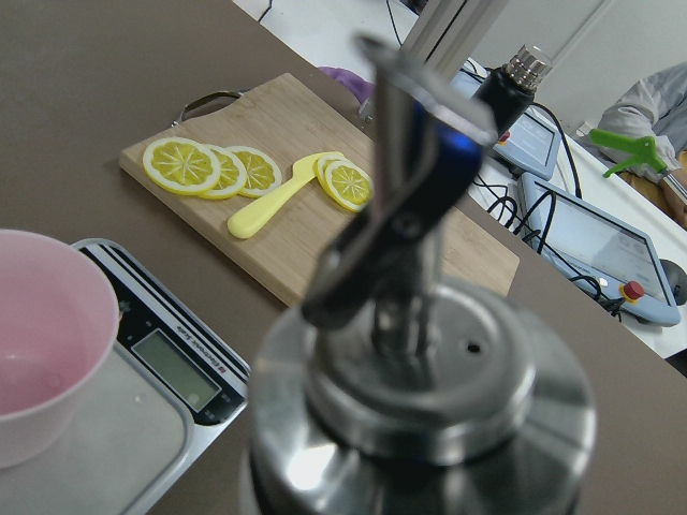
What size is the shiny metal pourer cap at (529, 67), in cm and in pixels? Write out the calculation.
Physical size: about 4.7 cm
Endpoints: (516, 54), (541, 79)
Size in pixels = sqrt((541 - 516)^2 + (79 - 54)^2) = 35 px
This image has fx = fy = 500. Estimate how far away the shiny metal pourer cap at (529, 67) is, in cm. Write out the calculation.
Distance from the camera = focal length * physical size / size in pixels = 500 * 4.7 / 35 = 67.1 cm
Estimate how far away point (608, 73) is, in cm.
211.8
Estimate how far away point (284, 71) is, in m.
0.57
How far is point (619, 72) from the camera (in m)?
2.10
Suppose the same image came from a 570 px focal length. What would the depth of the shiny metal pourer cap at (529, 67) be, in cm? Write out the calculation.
Distance from the camera = focal length * physical size / size in pixels = 570 * 4.7 / 35 = 76.5 cm
